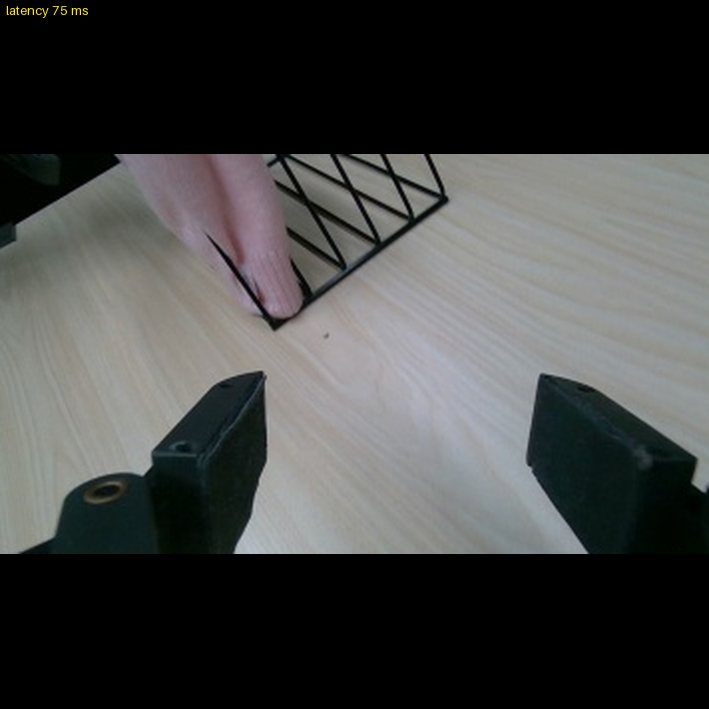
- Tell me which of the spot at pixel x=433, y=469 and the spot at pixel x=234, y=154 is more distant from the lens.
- The spot at pixel x=234, y=154.
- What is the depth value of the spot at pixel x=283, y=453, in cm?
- About 23.1 centimeters.
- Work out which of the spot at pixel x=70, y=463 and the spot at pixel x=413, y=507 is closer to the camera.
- The spot at pixel x=413, y=507.
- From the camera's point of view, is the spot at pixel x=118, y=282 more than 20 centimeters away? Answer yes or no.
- Yes.
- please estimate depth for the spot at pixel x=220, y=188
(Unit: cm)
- About 25.4 centimeters.
